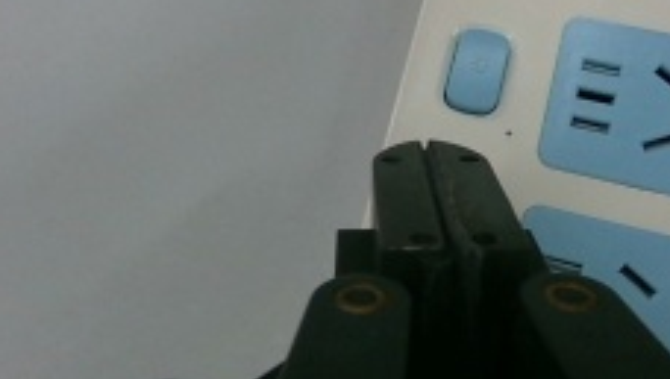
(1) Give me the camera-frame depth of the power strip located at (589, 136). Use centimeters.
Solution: 13.2 centimeters
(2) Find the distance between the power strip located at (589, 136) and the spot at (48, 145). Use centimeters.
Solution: 14.5 centimeters
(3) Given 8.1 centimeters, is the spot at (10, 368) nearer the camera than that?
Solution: no
